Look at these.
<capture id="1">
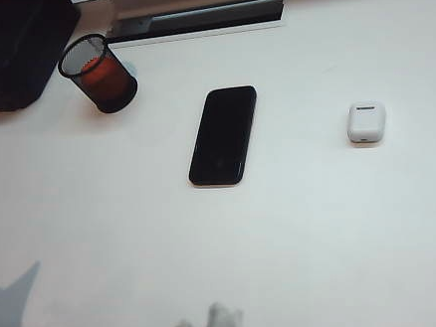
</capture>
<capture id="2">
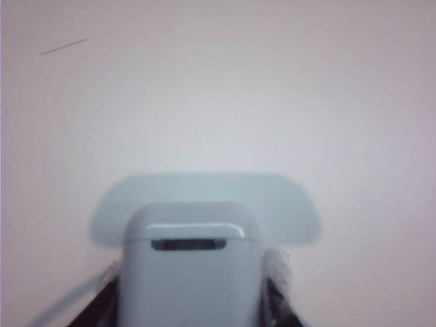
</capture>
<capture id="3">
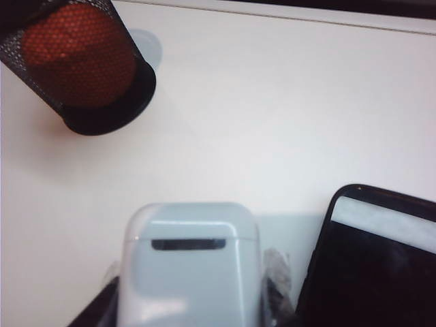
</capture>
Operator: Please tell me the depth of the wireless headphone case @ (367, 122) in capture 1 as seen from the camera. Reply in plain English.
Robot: The wireless headphone case @ (367, 122) in capture 1 sits 56.3 cm from the camera.
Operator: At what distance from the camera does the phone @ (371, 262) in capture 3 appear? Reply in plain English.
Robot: The camera sees the phone @ (371, 262) in capture 3 at a depth of 14.2 cm.
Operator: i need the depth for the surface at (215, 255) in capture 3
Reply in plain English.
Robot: The camera's distance to the surface at (215, 255) in capture 3 comes out to 9.4 cm.
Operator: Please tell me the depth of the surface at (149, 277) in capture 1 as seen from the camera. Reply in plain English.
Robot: The camera sees the surface at (149, 277) in capture 1 at a depth of 59.4 cm.
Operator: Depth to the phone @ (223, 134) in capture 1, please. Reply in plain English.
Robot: The z-distance from the camera to the phone @ (223, 134) in capture 1 is 65.5 cm.
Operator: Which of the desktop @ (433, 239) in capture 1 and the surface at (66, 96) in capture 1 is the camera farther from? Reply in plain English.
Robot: Measured from the camera, the farther of the desktop @ (433, 239) in capture 1 and the surface at (66, 96) in capture 1 is the surface at (66, 96) in capture 1.
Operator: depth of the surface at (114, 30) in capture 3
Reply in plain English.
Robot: The camera depth at the surface at (114, 30) in capture 3 is 20.4 cm.
